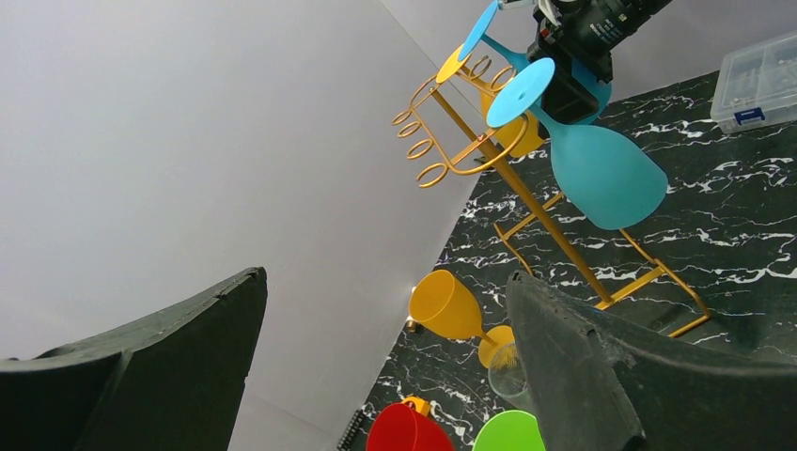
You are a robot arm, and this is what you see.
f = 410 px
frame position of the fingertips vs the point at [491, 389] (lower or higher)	higher
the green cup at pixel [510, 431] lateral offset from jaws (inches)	right 4.5
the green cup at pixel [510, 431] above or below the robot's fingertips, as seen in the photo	below
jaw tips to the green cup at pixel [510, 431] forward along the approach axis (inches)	0.6
